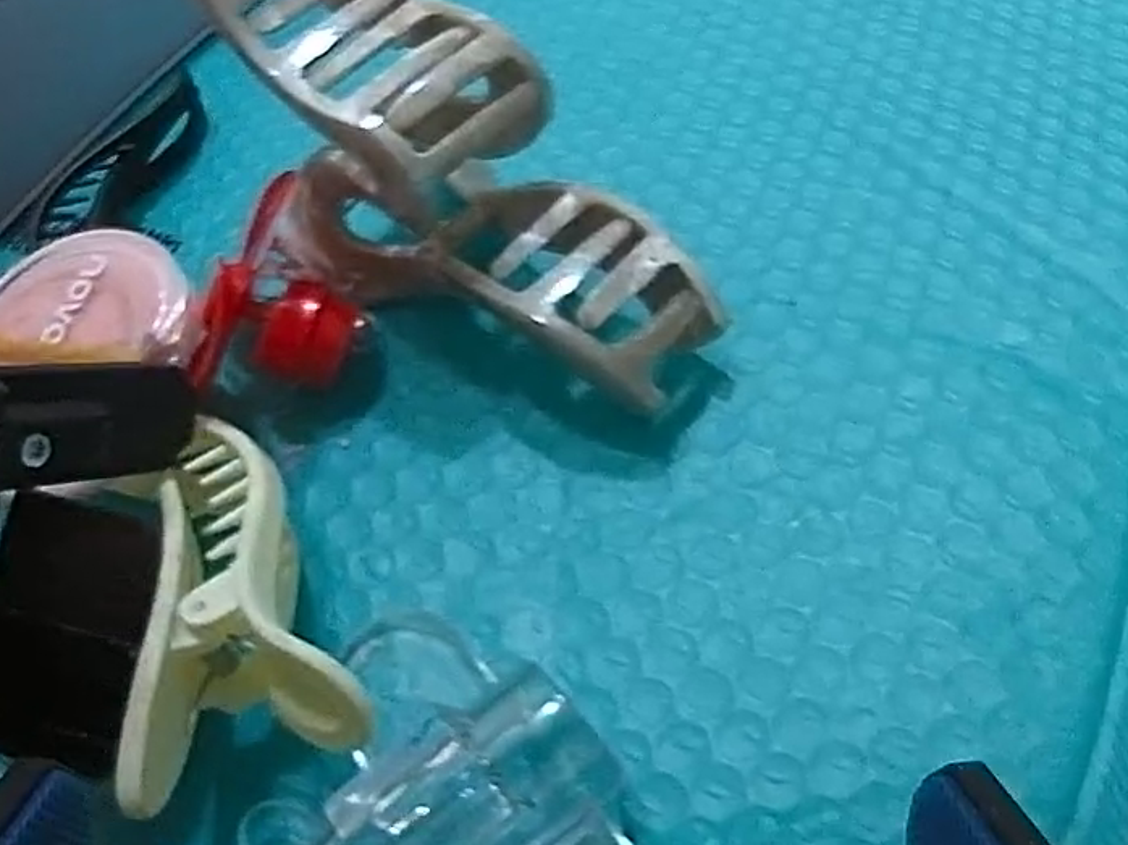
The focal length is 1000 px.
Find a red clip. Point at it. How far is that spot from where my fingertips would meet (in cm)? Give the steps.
Where the fingertips would meet: pixel (508, 748), depth: about 12.9 cm
Red clip: pixel (299, 323), depth: about 17.7 cm
Forward = object depth - fingertip depth = 17.7 - 12.9 = 4.8 cm
Right of the fingertips: about -3.7 cm
Down from the fingertips: about -6.4 cm
Total distance = sqrt(forward^2 + right^2 + down^2) = sqrt(4.8^2 + (-3.7)^2 + (-6.4)^2) = 8.8 cm
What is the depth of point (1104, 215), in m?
0.166
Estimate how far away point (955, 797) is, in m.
0.098
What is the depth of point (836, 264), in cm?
17.8
